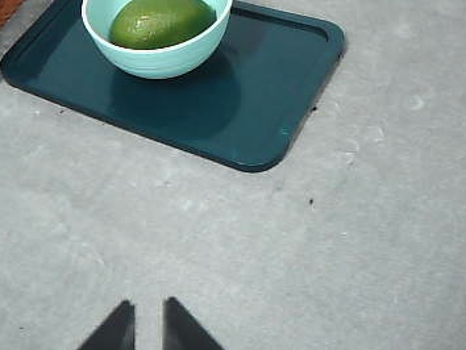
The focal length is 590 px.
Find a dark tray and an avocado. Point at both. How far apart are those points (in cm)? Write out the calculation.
Dark tray: at (236, 109), depth ≈ 46.3 cm
Avocado: at (166, 17), depth ≈ 46.6 cm
Difference in the image plane ≈ 9.1 cm
Depth difference = 46.6 - 46.3 = 0.3 cm
Straight-line distance = sqrt(difference in the image plane^2 + depth difference^2) = sqrt(9.1^2 + 0.3^2) = 9.1 cm
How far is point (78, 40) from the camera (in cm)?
54.0
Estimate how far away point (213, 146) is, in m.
0.445
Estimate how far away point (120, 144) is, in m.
0.466
